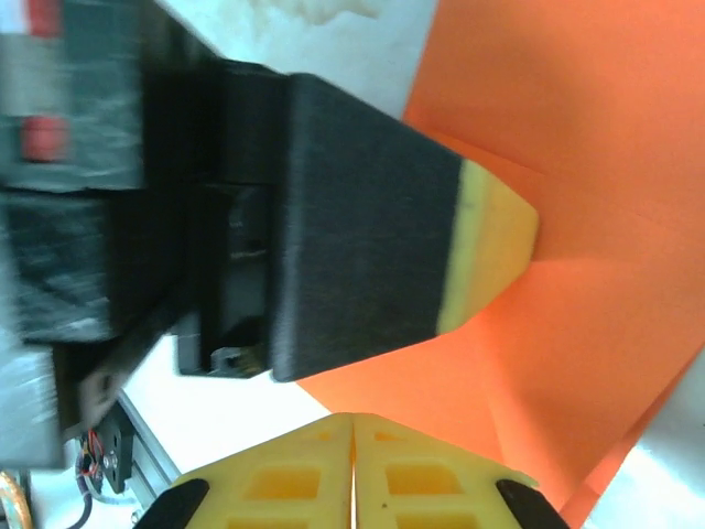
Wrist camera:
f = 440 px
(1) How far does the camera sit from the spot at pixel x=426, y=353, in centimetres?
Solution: 13.8 centimetres or so.
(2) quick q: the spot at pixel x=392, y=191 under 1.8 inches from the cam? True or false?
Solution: False.
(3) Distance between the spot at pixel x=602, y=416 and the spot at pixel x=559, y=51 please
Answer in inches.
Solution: About 3.5 inches.
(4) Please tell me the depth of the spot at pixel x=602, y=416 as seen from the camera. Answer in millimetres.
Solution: That's 104 millimetres.
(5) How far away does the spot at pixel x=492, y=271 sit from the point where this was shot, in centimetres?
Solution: Close to 9.3 centimetres.
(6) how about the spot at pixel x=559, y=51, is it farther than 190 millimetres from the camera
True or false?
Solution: False.
